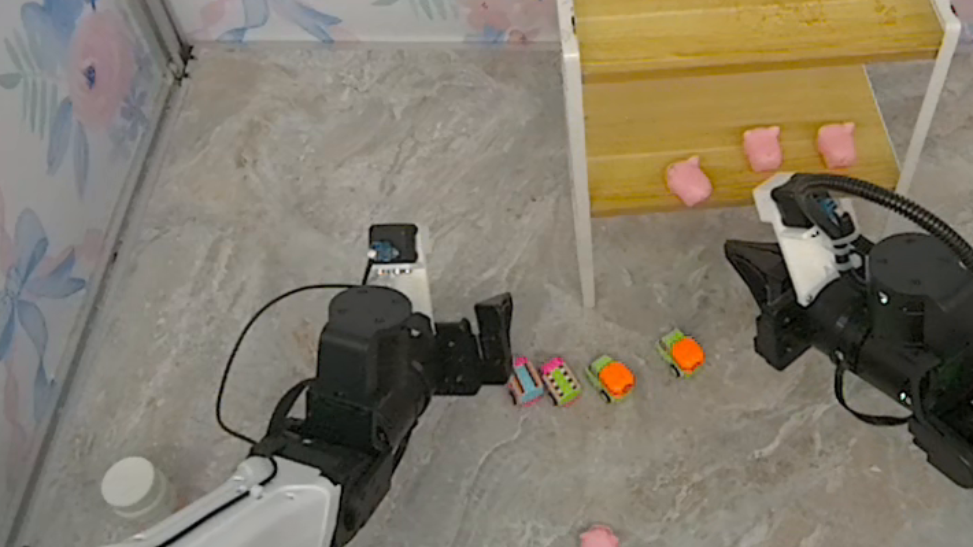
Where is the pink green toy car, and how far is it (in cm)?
(563, 387), 92.2 cm
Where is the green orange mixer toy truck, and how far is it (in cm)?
(614, 379), 93.0 cm
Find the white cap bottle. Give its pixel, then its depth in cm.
(129, 485), 81.7 cm
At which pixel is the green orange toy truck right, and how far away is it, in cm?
(684, 354), 94.8 cm
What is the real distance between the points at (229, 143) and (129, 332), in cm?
23.9
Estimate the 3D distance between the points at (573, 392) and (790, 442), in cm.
20.1
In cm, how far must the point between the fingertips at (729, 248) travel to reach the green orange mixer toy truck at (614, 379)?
18.4
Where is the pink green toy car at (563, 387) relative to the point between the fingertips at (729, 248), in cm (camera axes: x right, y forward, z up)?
-13.9, 8.8, -13.3
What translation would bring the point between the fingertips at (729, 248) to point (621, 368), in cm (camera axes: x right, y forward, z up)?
-8.7, 10.0, -11.8
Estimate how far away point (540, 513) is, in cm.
88.4
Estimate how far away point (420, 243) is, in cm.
80.4
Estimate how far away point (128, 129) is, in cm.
117.5
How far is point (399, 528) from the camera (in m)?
0.879
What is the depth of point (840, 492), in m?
0.897
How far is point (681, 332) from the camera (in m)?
0.975
